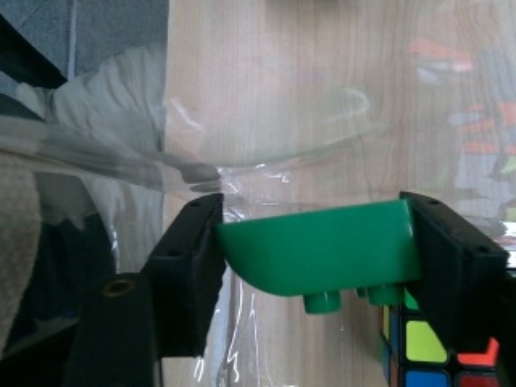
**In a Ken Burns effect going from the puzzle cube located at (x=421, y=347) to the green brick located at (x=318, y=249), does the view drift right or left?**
left

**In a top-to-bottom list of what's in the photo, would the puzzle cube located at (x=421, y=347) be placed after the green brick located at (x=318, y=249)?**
yes

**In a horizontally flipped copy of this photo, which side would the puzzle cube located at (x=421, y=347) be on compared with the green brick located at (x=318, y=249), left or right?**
left

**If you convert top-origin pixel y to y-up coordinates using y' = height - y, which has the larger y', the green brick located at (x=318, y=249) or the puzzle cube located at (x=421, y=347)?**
the green brick

